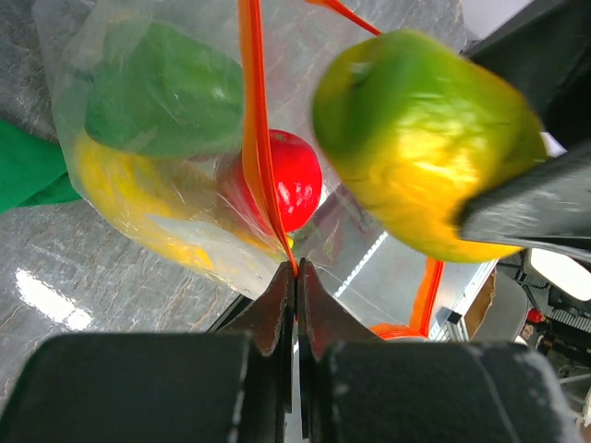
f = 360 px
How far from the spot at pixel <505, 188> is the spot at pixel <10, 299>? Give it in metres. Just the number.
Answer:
0.337
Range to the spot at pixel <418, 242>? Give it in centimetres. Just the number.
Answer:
13.0
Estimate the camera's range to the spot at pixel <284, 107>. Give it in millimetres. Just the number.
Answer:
398
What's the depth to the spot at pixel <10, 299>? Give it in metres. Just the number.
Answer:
0.275
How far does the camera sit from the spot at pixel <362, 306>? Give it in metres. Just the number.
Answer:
0.597
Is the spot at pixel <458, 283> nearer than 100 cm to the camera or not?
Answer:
Yes
